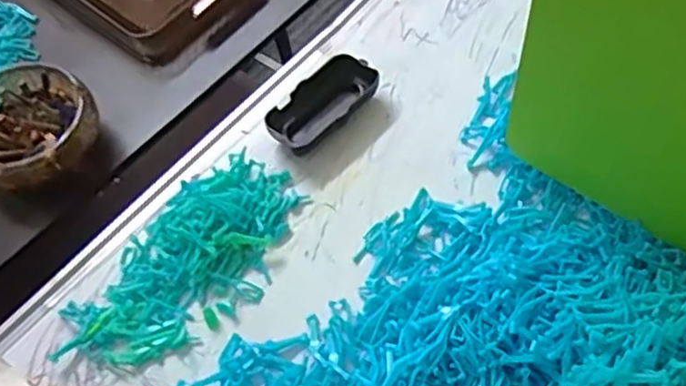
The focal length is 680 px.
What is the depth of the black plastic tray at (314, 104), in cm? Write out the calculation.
Edges: (278, 142), (366, 62)
Physical span ≈ 10.8 cm
Span in the image = √((366 − 278)² + (142 − 62)²) = 119 px
Depth = focal length × physical span ÷ span in the image = 680 × 10.8 ÷ 119 = 61.7 cm
